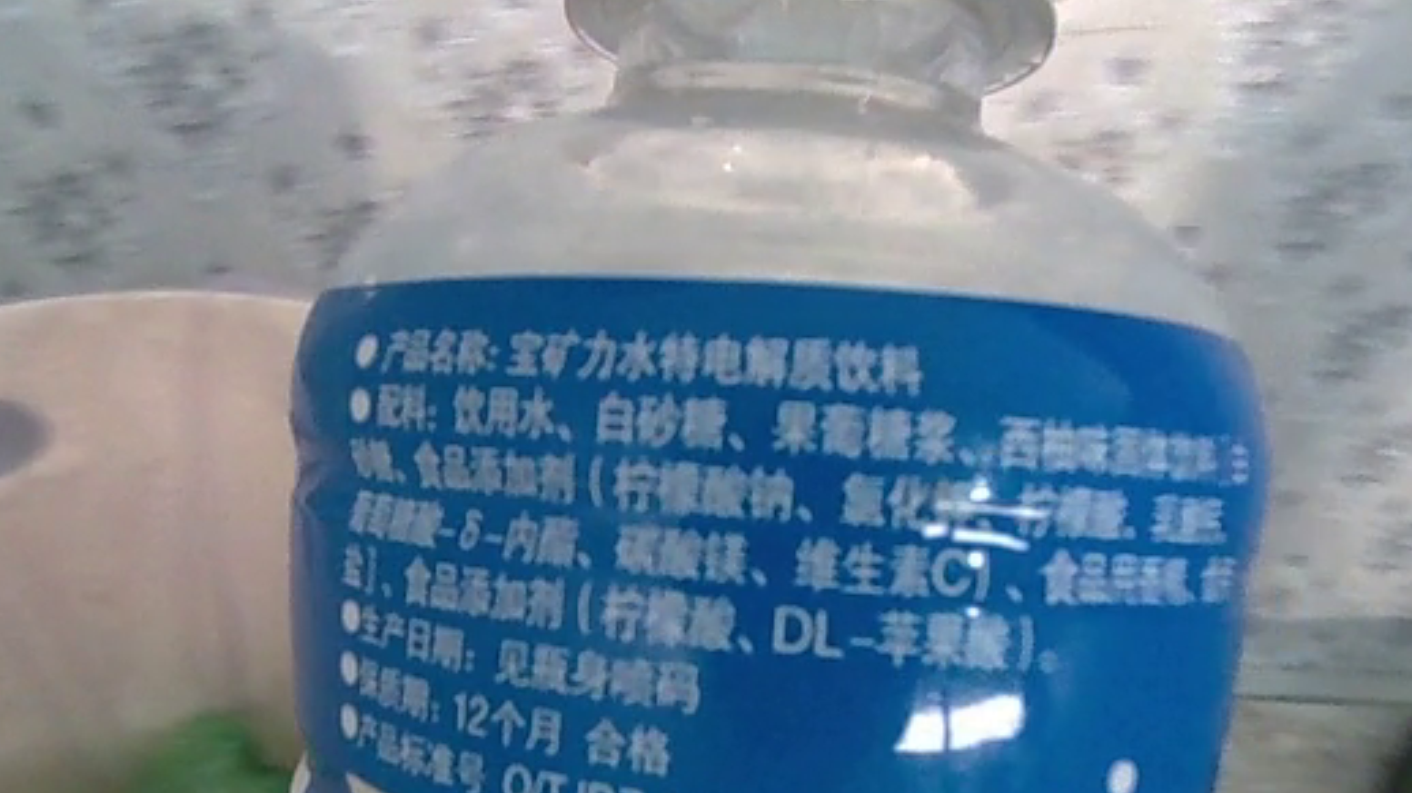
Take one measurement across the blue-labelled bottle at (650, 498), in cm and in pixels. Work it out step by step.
Physical span ≈ 6.3 cm
Opposite edges: (298, 498), (1260, 498)
Apparent span = 1260 - 298 = 962 px
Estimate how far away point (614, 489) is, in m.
0.06
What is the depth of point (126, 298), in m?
0.28
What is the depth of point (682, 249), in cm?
6.4
